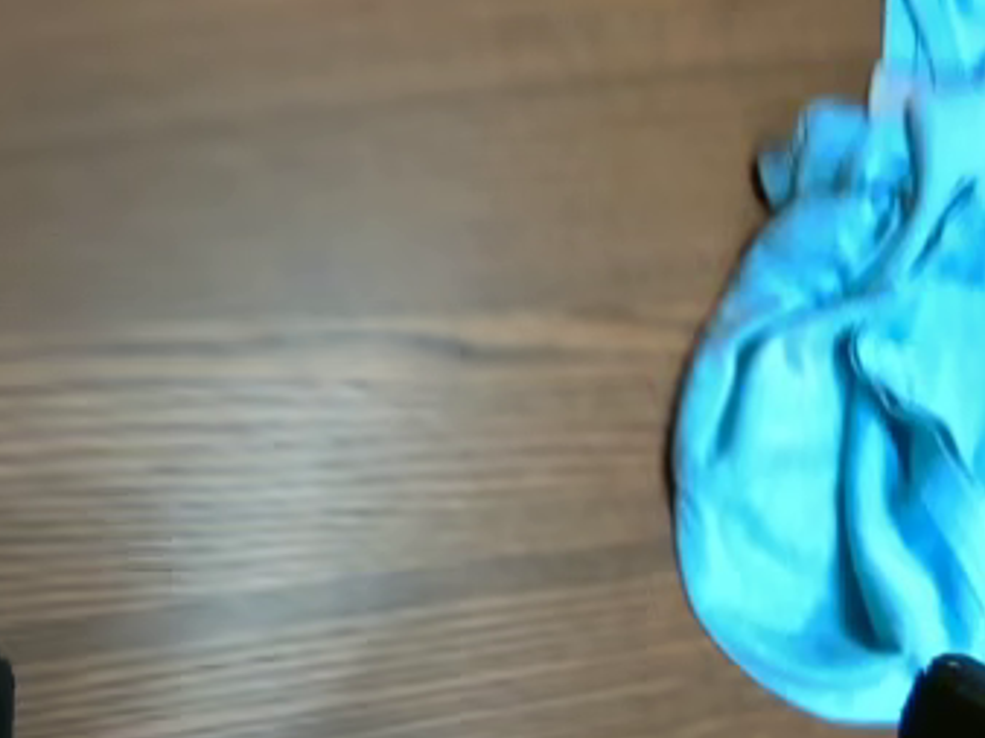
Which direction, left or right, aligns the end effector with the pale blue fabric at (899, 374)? Right, I think.
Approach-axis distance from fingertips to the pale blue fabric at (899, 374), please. It's 223 millimetres.
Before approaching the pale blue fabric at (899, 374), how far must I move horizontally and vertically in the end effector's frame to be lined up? It's 153 millimetres to the right and 80 millimetres down.
